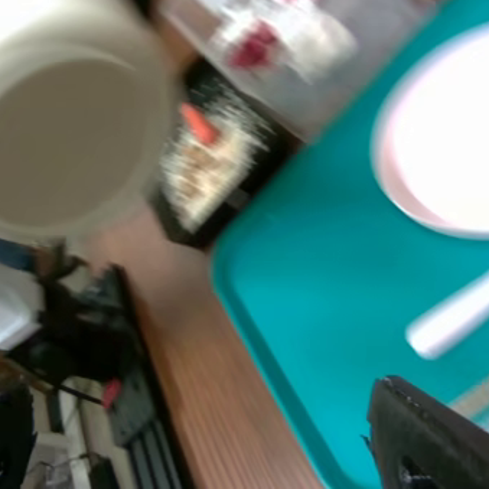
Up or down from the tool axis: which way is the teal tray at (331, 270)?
Down.
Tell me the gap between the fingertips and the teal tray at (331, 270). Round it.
36 cm.
